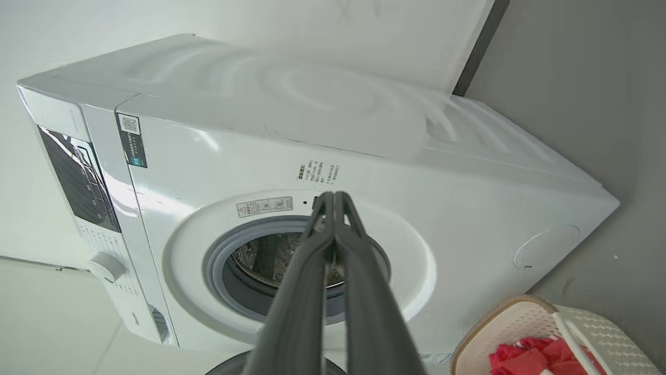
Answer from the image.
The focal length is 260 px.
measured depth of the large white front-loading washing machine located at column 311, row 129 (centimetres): 33
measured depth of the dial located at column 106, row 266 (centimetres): 41
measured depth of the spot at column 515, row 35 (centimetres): 67
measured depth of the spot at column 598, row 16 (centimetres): 46
